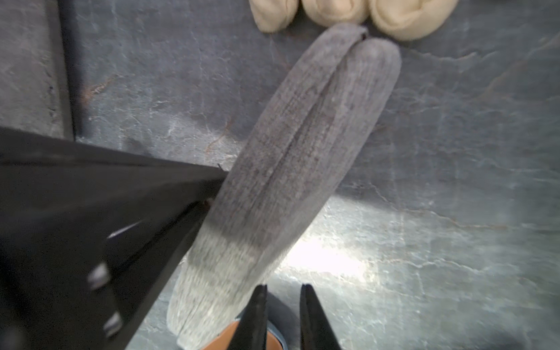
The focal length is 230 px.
Query: I need to know: is pixel (x=43, y=32) over 6 cm from the camera? Reply YES or NO.
Result: YES.
Query: I need to know: is pixel (x=420, y=213) over 25 cm from the camera? Reply YES or NO.
Result: NO.
Query: I need to know: is pixel (x=418, y=207) over 5 cm from the camera? Reply YES or NO.
Result: YES.
Query: I need to know: is pixel (x=134, y=29) over 7 cm from the camera? Reply YES or NO.
Result: YES.
Query: I need to know: is pixel (x=441, y=202) over 7 cm from the camera? Reply YES or NO.
Result: YES.
Query: I need to know: is pixel (x=448, y=314) over 30 cm from the camera? Reply YES or NO.
Result: NO.
